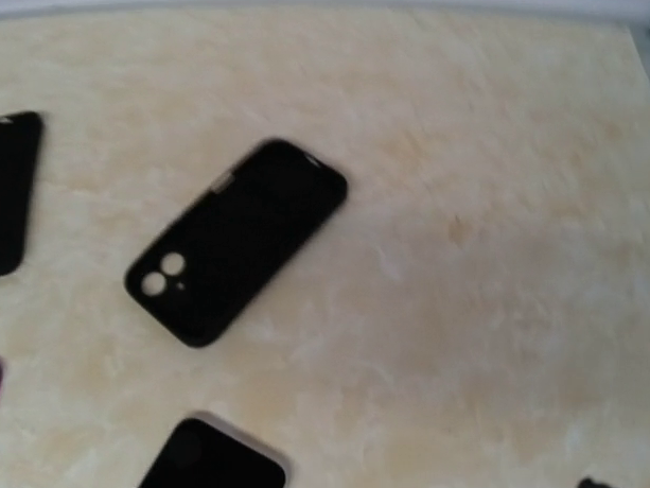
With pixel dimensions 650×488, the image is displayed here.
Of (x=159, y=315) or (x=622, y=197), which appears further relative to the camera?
(x=622, y=197)

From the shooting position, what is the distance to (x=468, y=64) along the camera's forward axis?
1.410 ft

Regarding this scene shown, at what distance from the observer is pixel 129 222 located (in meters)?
0.365

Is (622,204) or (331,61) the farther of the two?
(331,61)

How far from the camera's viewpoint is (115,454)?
0.287 metres

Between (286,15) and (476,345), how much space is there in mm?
336

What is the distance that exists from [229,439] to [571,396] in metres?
0.196

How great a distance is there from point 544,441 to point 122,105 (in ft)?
1.290

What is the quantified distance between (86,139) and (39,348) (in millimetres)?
173

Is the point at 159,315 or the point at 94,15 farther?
the point at 94,15

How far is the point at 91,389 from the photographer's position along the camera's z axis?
1.004ft

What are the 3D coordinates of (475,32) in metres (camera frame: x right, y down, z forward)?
(0.133, -0.187, 0.450)

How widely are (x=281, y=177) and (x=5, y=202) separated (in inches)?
8.31

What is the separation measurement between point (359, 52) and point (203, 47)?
0.138m

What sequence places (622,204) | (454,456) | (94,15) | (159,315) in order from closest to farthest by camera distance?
(454,456), (159,315), (622,204), (94,15)

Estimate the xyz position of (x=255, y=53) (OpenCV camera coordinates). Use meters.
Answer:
(-0.060, -0.163, 0.446)

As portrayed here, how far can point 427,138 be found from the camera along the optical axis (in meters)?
0.390

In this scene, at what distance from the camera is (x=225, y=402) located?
300mm

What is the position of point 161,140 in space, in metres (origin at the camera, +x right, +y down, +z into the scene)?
(-0.125, -0.079, 0.401)

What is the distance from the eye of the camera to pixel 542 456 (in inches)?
10.87

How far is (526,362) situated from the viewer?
11.97 inches

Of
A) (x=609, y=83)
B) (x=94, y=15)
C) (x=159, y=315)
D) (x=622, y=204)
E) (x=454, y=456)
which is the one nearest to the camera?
(x=454, y=456)

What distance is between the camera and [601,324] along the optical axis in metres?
0.312
